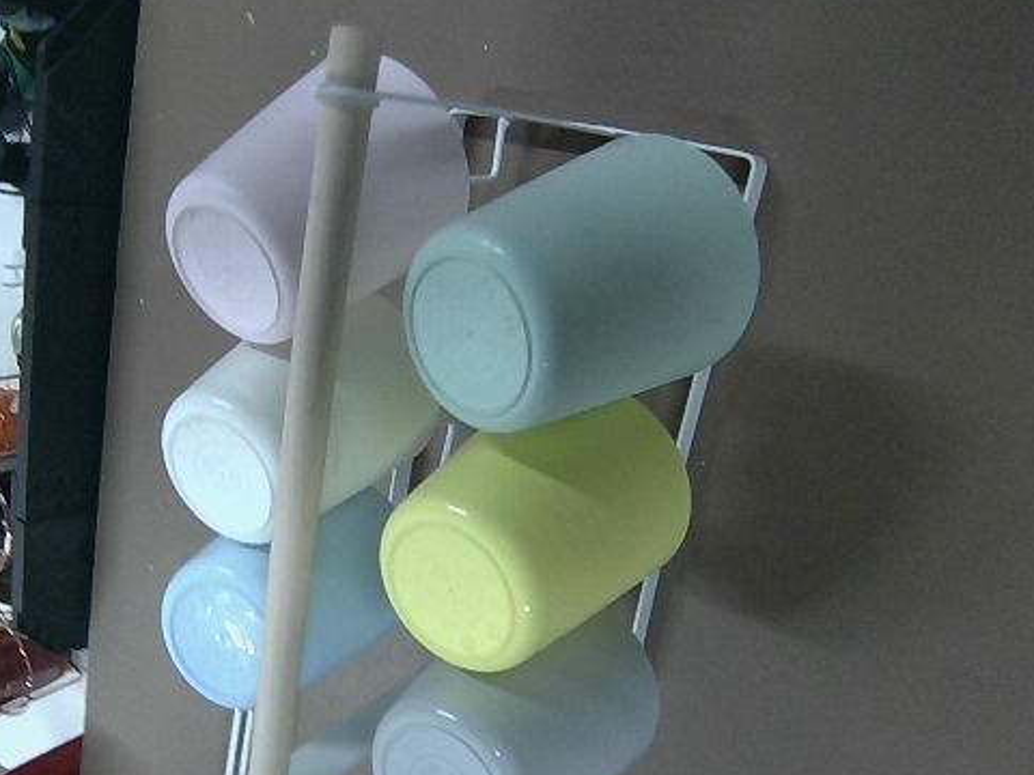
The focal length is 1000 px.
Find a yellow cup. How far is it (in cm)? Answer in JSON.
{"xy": [535, 543], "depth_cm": 27.2}
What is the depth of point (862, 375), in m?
0.354
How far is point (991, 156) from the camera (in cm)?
31.0
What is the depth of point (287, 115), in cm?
30.0
